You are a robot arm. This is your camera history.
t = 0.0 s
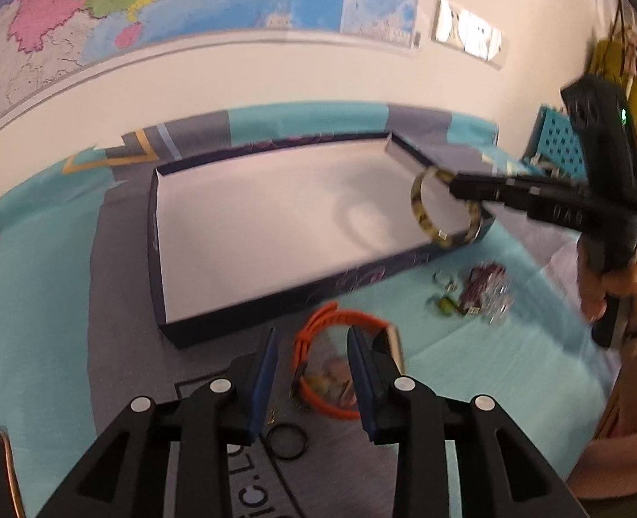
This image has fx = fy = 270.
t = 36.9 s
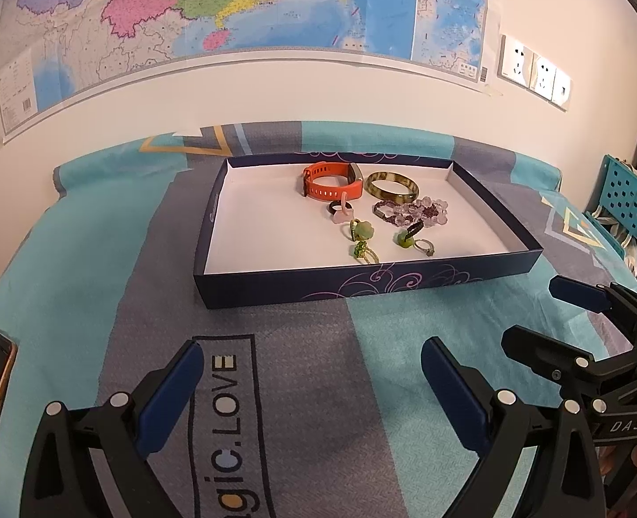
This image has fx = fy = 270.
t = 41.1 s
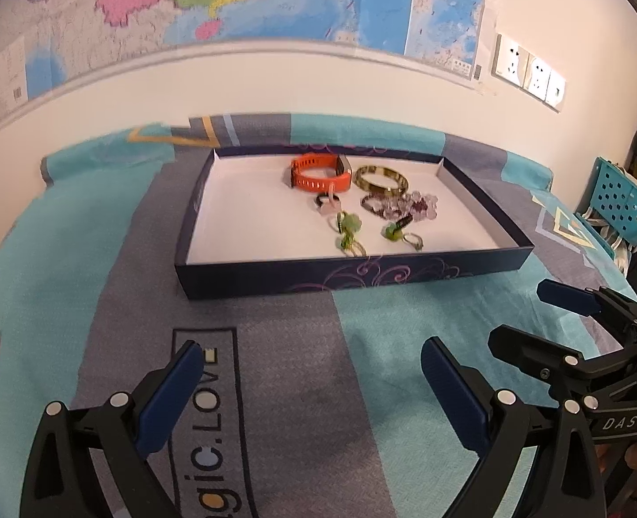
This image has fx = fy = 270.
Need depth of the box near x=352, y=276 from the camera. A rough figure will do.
about 17 cm
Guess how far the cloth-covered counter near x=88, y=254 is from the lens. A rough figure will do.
about 17 cm
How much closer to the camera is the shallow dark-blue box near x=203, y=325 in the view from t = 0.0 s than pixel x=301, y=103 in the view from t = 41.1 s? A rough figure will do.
20 cm
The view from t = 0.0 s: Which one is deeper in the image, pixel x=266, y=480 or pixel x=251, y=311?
pixel x=251, y=311
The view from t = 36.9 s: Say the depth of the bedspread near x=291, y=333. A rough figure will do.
about 16 cm
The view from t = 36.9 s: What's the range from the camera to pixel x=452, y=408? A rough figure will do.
about 8 cm
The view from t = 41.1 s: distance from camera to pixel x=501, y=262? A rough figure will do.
about 20 cm
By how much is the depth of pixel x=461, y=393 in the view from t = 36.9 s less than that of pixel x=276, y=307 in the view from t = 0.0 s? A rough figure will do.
9 cm
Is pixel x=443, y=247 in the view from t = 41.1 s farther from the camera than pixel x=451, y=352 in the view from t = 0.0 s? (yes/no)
yes
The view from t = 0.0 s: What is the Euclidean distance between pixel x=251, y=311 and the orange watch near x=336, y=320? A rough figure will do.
about 5 cm
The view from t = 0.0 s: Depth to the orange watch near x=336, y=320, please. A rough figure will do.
about 17 cm
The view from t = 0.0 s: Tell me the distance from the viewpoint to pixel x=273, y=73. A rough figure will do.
about 30 cm
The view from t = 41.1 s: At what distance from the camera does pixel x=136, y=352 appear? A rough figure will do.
about 13 cm
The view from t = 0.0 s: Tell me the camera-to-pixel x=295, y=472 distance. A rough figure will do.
about 11 cm
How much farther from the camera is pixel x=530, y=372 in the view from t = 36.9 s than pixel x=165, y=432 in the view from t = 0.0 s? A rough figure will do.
8 cm
